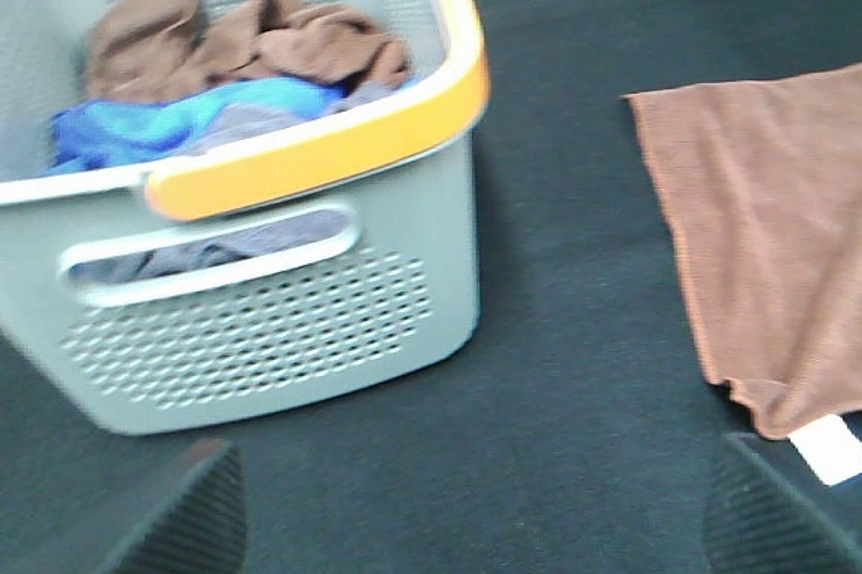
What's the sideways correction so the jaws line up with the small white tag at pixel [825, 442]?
right: 0.188 m

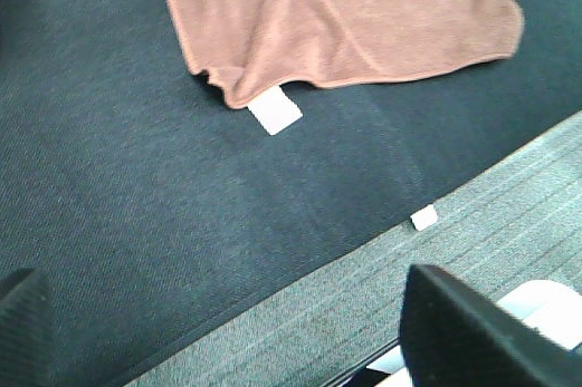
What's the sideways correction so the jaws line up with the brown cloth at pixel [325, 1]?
right: 0.091 m

